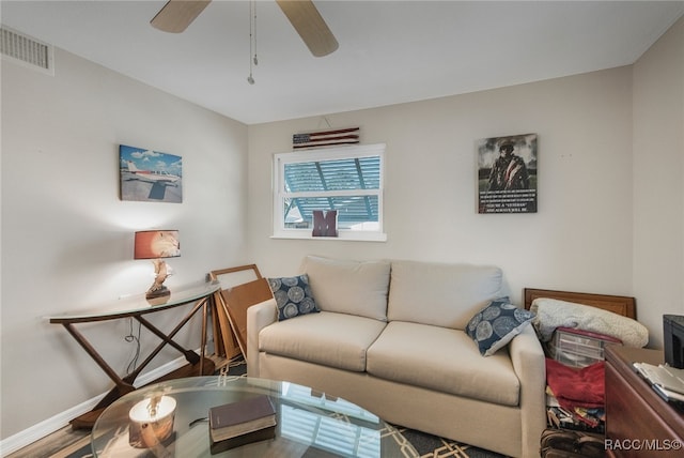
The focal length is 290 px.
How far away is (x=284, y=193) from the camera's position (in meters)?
3.37

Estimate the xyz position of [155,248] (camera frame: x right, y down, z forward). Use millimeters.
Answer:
(-1381, 146, 2154)

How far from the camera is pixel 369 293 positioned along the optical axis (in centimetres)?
254

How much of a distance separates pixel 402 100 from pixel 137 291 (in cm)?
278

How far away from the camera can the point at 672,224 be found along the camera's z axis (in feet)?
5.49

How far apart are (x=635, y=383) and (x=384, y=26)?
2.02 m

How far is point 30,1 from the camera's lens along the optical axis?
1479 millimetres

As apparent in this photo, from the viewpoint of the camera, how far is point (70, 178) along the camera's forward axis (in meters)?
1.92

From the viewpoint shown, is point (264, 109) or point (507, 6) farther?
point (264, 109)

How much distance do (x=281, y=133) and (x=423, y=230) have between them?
1891 millimetres

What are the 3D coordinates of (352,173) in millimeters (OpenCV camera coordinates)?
(106, -575, 3041)

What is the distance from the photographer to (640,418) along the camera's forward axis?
3.40 ft

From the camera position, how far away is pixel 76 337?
1811mm

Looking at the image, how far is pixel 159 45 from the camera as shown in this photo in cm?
185

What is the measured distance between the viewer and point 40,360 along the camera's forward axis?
5.90ft

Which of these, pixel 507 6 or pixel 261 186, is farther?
pixel 261 186

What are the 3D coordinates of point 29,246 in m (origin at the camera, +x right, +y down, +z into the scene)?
(-1.88, 0.11, 1.75)

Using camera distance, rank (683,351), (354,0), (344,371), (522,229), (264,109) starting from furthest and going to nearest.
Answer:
1. (264,109)
2. (522,229)
3. (344,371)
4. (354,0)
5. (683,351)

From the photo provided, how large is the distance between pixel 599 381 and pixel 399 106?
2.47 metres

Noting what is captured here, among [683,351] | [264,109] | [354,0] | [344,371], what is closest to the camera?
[683,351]

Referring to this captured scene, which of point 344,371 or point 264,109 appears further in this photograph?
point 264,109

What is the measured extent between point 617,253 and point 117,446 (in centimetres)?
319

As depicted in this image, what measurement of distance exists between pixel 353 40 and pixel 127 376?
2.85m
